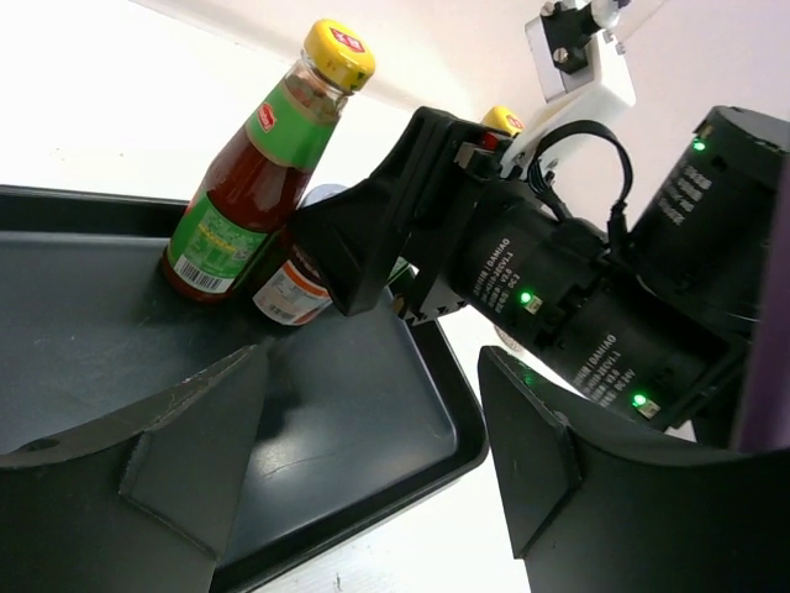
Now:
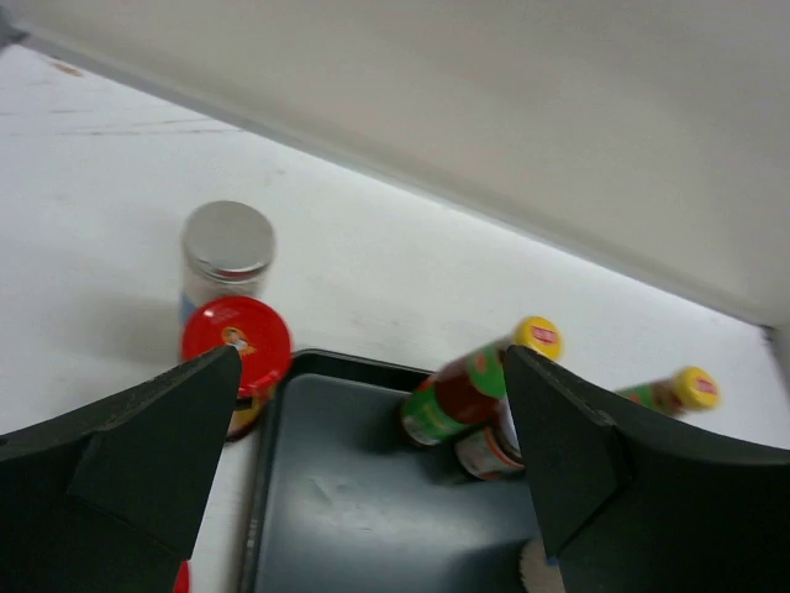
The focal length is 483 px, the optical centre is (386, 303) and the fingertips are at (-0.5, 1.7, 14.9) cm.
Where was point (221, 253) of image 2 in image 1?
out of view
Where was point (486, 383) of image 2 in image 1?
[282, 144]
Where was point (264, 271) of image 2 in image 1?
out of view
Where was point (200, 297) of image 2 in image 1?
out of view
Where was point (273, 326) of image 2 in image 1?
out of view
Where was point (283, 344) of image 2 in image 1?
out of view
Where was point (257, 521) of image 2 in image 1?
out of view
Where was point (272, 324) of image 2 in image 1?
out of view
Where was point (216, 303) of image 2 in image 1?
out of view
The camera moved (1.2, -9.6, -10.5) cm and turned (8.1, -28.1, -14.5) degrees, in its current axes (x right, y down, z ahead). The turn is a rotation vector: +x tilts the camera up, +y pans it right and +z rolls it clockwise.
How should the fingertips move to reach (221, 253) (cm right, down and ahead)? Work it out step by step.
Same point in image 1: out of view, so can't triangulate
Depth ≈ 30.2 cm
Right of the camera = (x - centre x) * depth / focal length = (221 - 386) * 30.2 / 483 = -10.3 cm
Down from the camera = (y - centre y) * depth / focal length = (253 - 303) * 30.2 / 483 = -3.1 cm
From the fingertips = (right, down, depth) - fingertips = (-10.3, -3.1, 30.2) - (-0.5, 1.7, 14.9) = (-9.8, -4.8, 15.3) cm
Would closing now pinch that exact spot? no
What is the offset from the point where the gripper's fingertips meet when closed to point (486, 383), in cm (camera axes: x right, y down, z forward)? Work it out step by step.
Same point in image 1: (282, 144)
Lens distortion: small
With the camera's turn undone = (282, 144) rotated by (-8.1, 28.1, 14.5) degrees = (557, 223)
Shift in y = 223 - 383 = -160 px
Pixels from centre = 223 - 303 = -80 px
Depth = (focal length * move down - pixels from centre * move ahead) / shift = (483 * (-9.6) - (-80) * (-10.5)) / (-160) = (-4636.8 - 840) / (-160) = -5476.8 / (-160) = 34.2 cm
Right of the camera = (x - centre x) * depth / focal length = (486 - 386) * 34.2 / 483 = 7.1 cm
Down from the camera = (y - centre y) * depth / focal length = (383 - 303) * 34.2 / 483 = 5.7 cm
From the fingertips = (right, down, depth) - fingertips = (7.1, 5.7, 34.2) - (-0.5, 1.7, 14.9) = (7.6, 4.0, 19.3) cm
Would closing now pinch that exact spot? no
